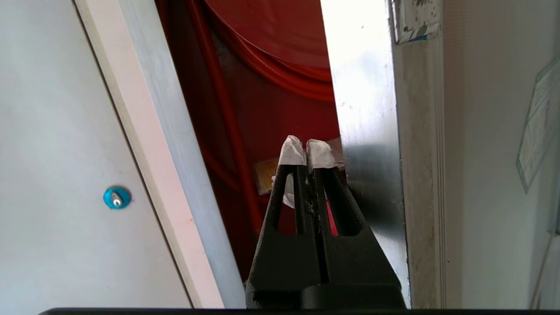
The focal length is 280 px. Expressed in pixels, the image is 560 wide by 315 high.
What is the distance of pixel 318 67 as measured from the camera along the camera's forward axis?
415mm

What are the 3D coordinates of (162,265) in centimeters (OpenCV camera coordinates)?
(-25.9, 23.8, 62.3)

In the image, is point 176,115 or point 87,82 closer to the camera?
point 176,115

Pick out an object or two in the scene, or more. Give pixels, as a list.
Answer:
- door (368, 131)

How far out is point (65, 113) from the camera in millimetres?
510

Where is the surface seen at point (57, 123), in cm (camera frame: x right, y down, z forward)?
(-40.5, -6.4, 51.1)

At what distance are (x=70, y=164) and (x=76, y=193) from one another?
5.9cm

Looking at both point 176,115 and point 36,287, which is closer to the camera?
point 176,115

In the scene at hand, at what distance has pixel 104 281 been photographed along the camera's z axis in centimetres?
60.5

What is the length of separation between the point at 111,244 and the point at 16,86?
0.34 metres

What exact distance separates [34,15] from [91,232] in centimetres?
40.2

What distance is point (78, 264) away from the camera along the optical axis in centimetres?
58.4

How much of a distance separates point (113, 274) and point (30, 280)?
154 millimetres

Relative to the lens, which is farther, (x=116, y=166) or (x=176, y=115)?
(x=116, y=166)

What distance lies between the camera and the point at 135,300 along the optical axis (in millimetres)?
630

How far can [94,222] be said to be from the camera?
570mm

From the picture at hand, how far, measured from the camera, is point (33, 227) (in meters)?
0.55

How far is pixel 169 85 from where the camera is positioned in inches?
13.08
